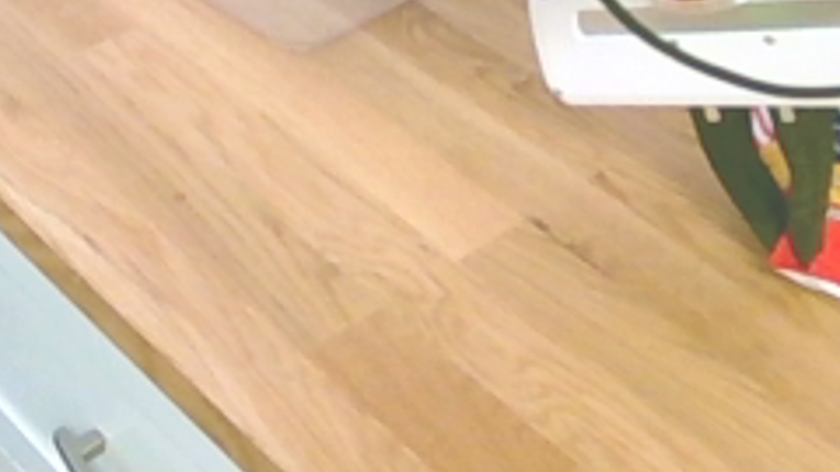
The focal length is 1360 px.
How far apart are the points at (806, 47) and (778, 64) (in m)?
0.016
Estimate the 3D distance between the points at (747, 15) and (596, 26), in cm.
7.4
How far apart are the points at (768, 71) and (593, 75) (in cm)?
8.7
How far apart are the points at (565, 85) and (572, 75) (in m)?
0.008
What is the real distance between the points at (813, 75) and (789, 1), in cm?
3.5
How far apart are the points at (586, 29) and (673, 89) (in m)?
0.048
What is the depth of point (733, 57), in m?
0.591
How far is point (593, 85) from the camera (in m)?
0.648
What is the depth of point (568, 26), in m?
0.636
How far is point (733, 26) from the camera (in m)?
0.582
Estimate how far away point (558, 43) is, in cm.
64.6
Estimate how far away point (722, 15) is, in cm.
58.5
